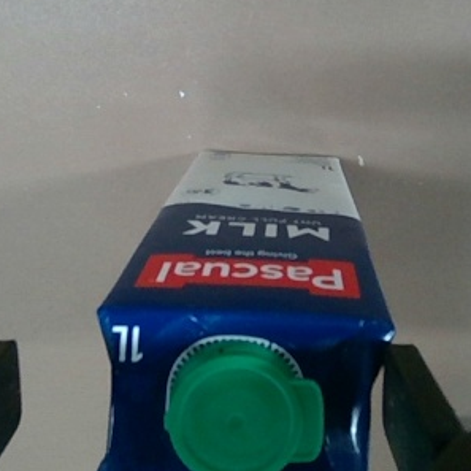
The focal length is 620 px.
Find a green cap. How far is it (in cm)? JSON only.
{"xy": [245, 417], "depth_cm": 13.6}
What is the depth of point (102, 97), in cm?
33.0
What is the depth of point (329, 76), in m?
0.323
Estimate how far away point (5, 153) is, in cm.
33.8
